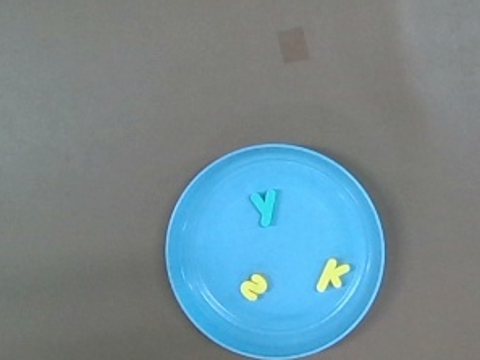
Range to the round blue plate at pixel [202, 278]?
It's about 58.2 centimetres away.

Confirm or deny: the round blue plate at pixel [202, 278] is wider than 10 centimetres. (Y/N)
Y

